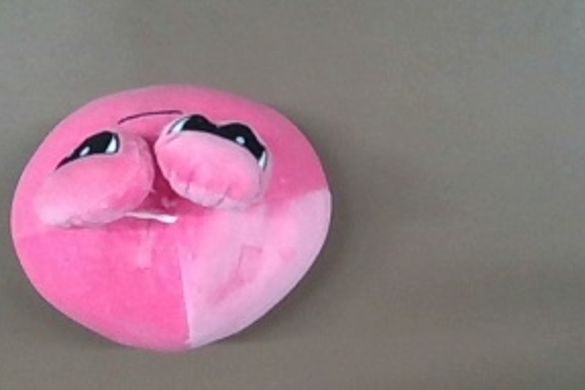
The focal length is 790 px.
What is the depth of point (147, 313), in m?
0.43
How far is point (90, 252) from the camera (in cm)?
42.1
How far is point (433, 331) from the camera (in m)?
0.55
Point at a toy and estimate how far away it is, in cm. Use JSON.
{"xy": [172, 227], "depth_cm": 40.3}
